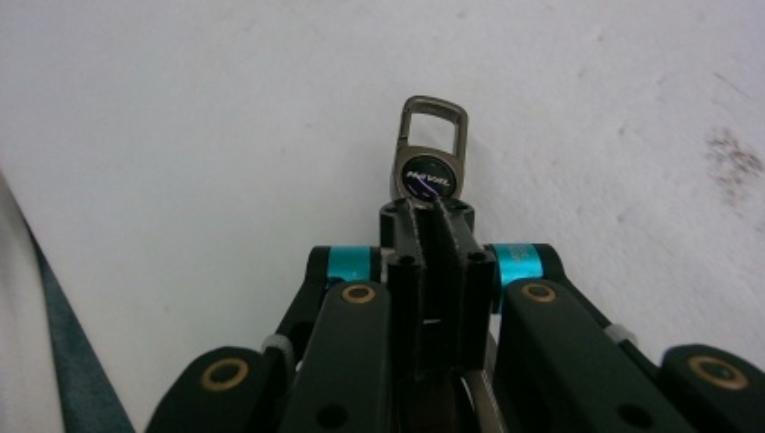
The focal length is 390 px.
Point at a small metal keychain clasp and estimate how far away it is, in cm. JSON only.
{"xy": [428, 168], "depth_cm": 12.2}
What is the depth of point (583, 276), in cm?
12.9
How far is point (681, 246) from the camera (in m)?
0.128
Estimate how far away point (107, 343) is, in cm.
14.1
